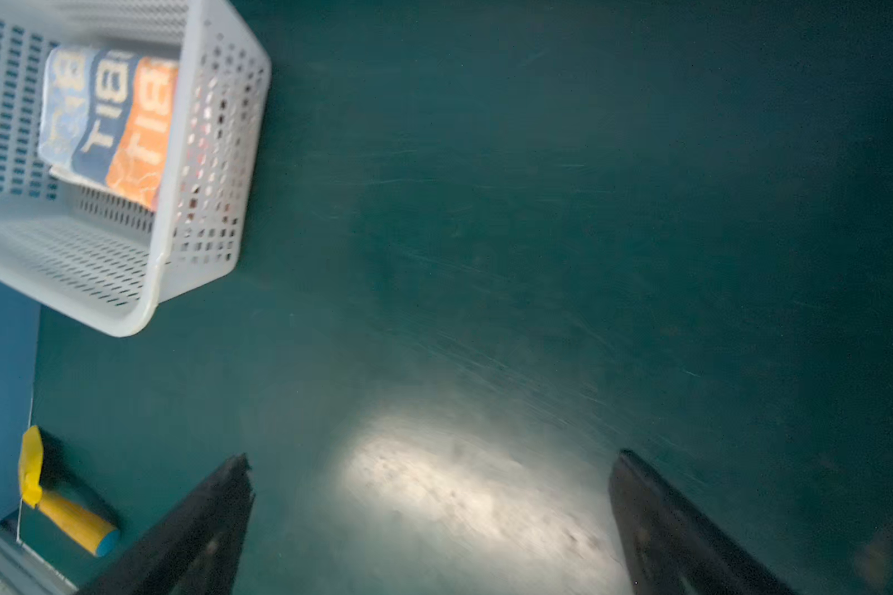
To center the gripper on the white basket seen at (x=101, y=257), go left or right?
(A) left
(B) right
A
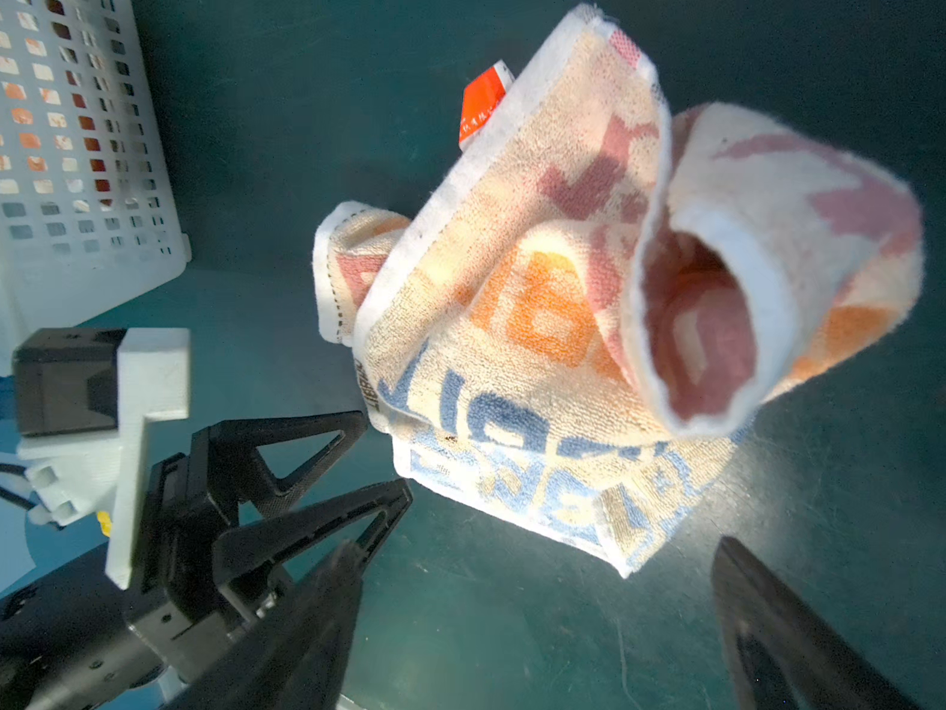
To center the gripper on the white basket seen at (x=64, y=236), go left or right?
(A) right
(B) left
B
